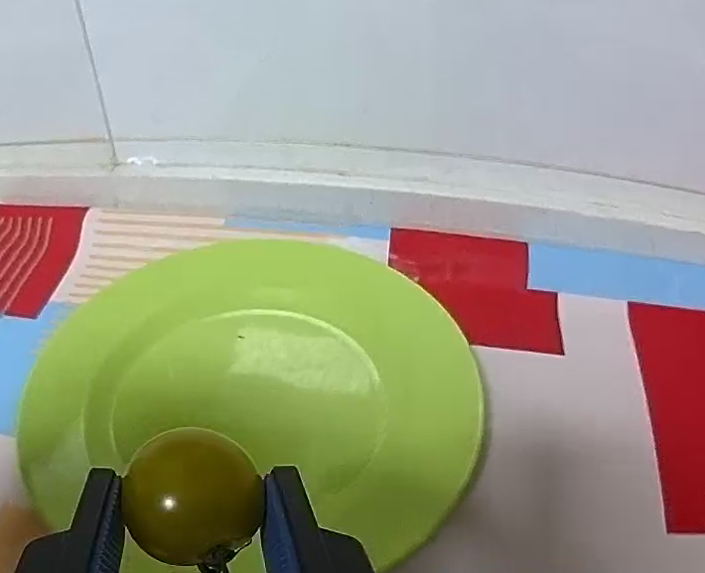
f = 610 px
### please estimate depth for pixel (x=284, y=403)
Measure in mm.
285 mm.

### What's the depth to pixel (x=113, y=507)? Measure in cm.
9.4 cm.

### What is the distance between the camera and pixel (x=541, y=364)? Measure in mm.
315 mm.

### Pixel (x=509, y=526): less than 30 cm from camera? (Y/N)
Y.

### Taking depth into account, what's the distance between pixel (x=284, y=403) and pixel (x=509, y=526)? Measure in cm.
12.0 cm.

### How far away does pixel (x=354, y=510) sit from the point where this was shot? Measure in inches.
9.4 in.

